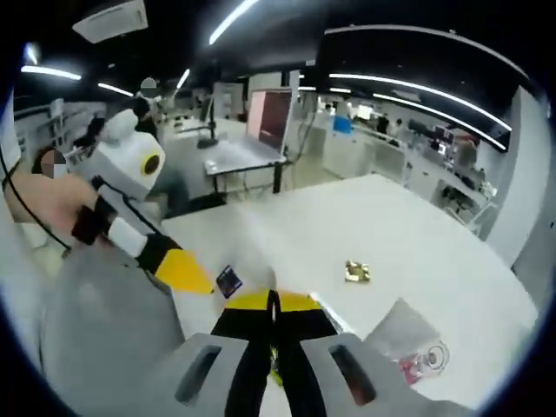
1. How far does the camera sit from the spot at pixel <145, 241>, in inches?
4.6 inches.
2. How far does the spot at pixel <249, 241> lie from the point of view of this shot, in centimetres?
45.4 centimetres.
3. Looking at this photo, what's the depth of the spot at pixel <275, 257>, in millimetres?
413 millimetres.
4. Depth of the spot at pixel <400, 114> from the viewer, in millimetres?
3196 millimetres.
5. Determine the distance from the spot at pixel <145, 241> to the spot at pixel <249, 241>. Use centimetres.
34.4 centimetres.
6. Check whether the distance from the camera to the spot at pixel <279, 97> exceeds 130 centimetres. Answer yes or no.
No.
